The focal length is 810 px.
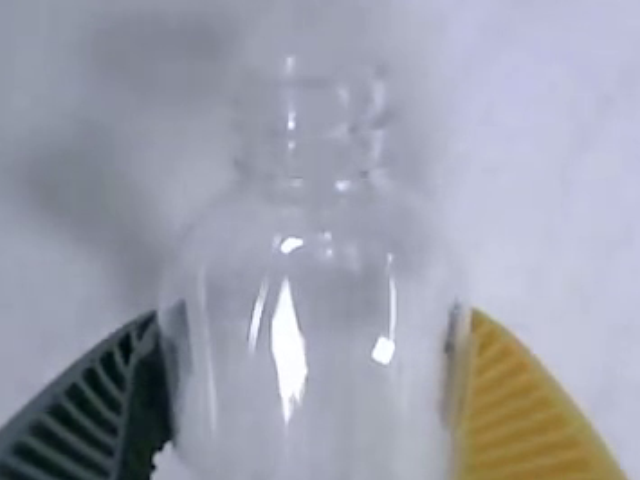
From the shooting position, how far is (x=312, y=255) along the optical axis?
121 millimetres

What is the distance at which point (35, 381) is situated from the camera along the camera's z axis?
0.440 ft

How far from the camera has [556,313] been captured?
0.458 feet

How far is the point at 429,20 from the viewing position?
0.12 metres

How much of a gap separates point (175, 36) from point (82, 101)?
1.7 cm

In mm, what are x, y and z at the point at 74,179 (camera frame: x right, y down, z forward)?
(-38, -9, 123)

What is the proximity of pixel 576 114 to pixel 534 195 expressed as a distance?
0.01 metres

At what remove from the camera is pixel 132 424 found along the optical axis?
0.10 m

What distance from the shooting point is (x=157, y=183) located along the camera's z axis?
4.89 inches

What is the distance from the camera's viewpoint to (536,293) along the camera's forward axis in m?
0.14

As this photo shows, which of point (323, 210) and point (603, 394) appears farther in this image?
point (603, 394)

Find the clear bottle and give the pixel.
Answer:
(300, 372)

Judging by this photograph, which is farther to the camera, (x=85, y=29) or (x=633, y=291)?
(x=633, y=291)

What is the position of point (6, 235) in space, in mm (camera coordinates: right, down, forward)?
(-49, -1, 125)

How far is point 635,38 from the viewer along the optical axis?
0.12 m

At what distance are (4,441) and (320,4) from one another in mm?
73

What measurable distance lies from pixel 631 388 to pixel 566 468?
0.175ft
